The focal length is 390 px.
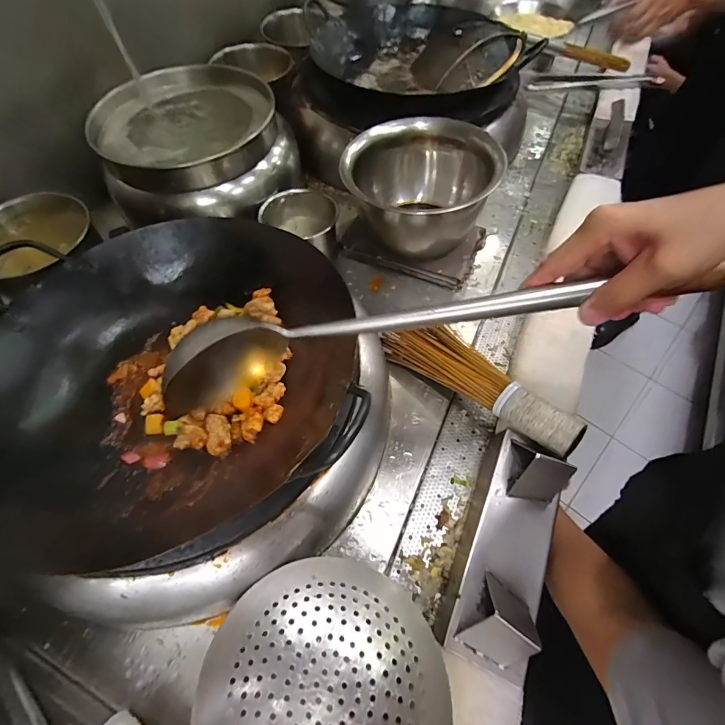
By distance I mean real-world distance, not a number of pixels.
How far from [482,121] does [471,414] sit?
0.578 m

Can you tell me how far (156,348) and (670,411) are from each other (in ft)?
5.054

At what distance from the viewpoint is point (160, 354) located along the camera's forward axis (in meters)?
0.541

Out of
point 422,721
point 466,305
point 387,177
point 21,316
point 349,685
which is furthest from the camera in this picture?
point 387,177

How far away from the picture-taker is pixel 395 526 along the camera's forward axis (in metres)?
0.503

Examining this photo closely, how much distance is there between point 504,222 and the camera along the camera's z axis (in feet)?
2.519

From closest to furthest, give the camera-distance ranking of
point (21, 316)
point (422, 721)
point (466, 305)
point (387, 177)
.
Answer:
point (466, 305), point (422, 721), point (21, 316), point (387, 177)

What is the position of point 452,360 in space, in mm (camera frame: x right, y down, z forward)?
(126, -2, 540)

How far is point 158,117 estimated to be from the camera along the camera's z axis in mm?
674

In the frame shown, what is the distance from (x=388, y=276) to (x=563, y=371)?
0.337 metres

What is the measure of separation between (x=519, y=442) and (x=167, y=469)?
0.429 metres

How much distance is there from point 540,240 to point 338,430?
1.857 ft

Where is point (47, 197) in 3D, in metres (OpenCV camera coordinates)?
(-0.536, -0.281, 0.661)

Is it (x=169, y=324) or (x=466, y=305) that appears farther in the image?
(x=169, y=324)

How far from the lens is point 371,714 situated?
385 mm

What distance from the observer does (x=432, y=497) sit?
0.517m

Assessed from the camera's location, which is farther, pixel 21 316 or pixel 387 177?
pixel 387 177

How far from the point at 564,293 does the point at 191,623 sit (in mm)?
516

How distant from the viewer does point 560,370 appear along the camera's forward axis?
1.766 ft

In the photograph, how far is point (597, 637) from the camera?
1.120 ft

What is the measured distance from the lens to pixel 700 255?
0.251 metres

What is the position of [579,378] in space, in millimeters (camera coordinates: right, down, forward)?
(294, 22, 527)

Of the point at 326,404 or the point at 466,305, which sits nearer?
the point at 466,305
